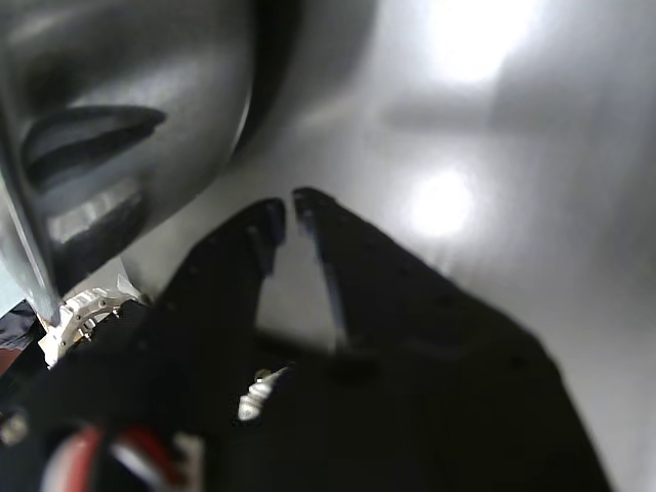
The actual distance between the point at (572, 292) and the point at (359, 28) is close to 11 centimeters.
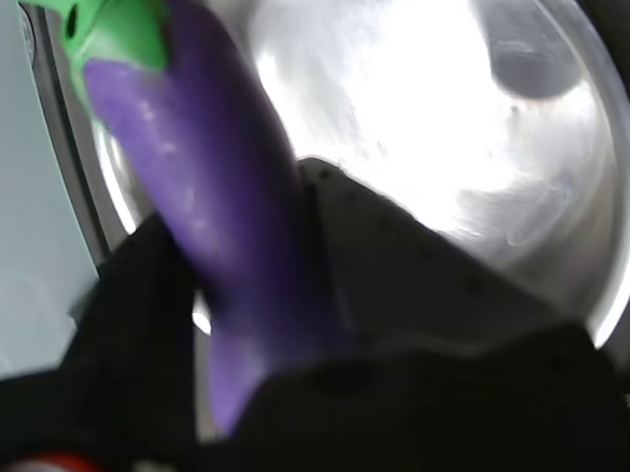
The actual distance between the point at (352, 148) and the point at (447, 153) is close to 5 centimeters.
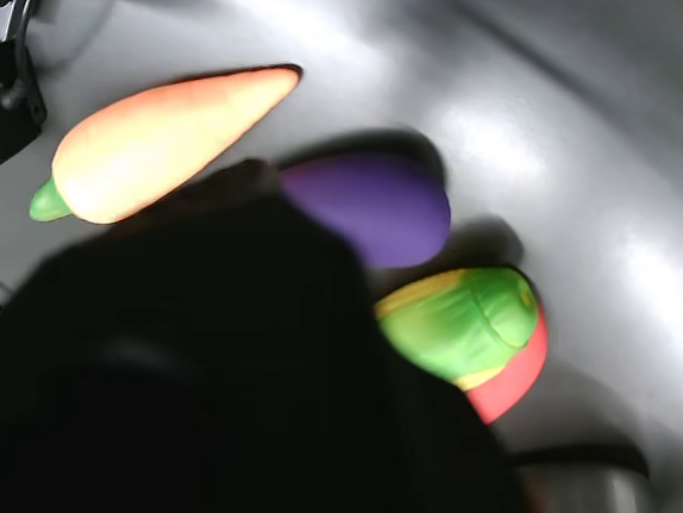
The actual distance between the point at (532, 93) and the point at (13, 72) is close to 24 centimeters.
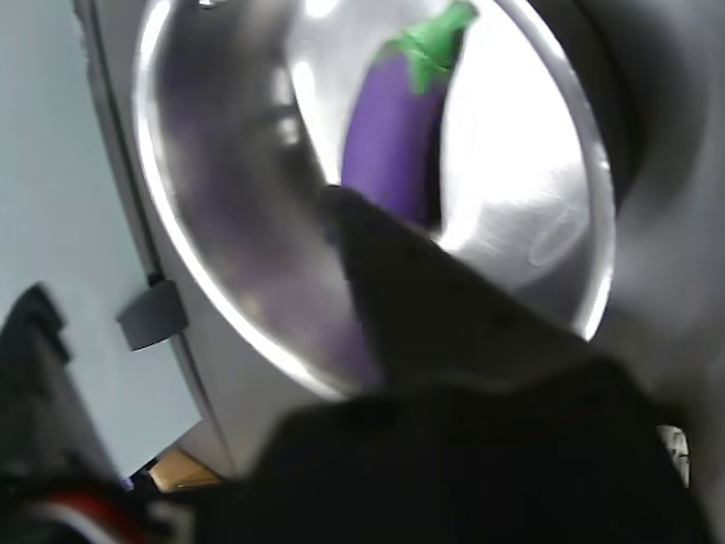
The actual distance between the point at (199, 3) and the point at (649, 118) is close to 20 centimeters.
